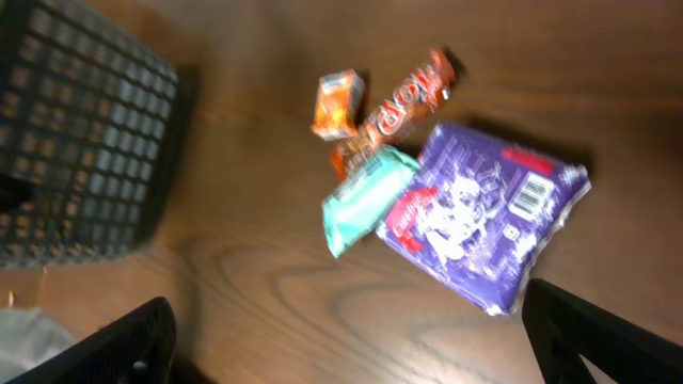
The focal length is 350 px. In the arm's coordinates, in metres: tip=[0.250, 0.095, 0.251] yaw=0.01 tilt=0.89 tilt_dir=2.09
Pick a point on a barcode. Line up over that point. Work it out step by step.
Barcode: at (529, 201)
Spot straight below the gripper: (479, 309)
Offset right in the picture: about 0.046 m
Offset up in the picture: about 0.076 m
Picture right, in the arm's axes = (cos(yaw), sin(yaw)) = (cos(0.01), sin(0.01)) = (1.000, 0.010)
Picture up, in the arm's axes = (-sin(yaw), cos(yaw)) = (-0.010, 1.000)
Move = offset right * picture right + offset up * picture up = 0.046 * (1.000, 0.010) + 0.076 * (-0.010, 1.000) = (0.045, 0.076) m
New position = tip + move = (0.250, 0.095) + (0.045, 0.076) = (0.295, 0.171) m
Distance to move = sqrt(0.045^2 + 0.076^2) = 0.088 m
Lined up before the move (within 0.02 m)? 0.088 >= 0.02, so no
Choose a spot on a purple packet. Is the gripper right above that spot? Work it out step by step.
Purple packet: at (471, 224)
Spot straight below the gripper: (479, 309)
Offset right in the picture: about 0.003 m
Offset up in the picture: about 0.063 m
Picture right, in the arm's axes = (cos(yaw), sin(yaw)) = (cos(0.01), sin(0.01)) = (1.000, 0.010)
Picture up, in the arm's axes = (-sin(yaw), cos(yaw)) = (-0.010, 1.000)
Move = offset right * picture right + offset up * picture up = 0.003 * (1.000, 0.010) + 0.063 * (-0.010, 1.000) = (0.002, 0.063) m
New position = tip + move = (0.250, 0.095) + (0.002, 0.063) = (0.252, 0.158) m
Distance to move = sqrt(0.002^2 + 0.063^2) = 0.063 m
Lined up (within 0.02 m)? 0.063 >= 0.02, so no
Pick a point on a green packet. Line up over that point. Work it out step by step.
Green packet: at (356, 206)
Spot straight below the gripper: (479, 309)
Offset right in the picture: about -0.107 m
Offset up in the picture: about 0.096 m
Picture right, in the arm's axes = (cos(yaw), sin(yaw)) = (cos(0.01), sin(0.01)) = (1.000, 0.010)
Picture up, in the arm's axes = (-sin(yaw), cos(yaw)) = (-0.010, 1.000)
Move = offset right * picture right + offset up * picture up = -0.107 * (1.000, 0.010) + 0.096 * (-0.010, 1.000) = (-0.108, 0.095) m
New position = tip + move = (0.250, 0.095) + (-0.108, 0.095) = (0.142, 0.190) m
Distance to move = sqrt((-0.108)^2 + 0.095^2) = 0.144 m
Lined up before the move (within 0.02 m)? 0.144 >= 0.02, so no
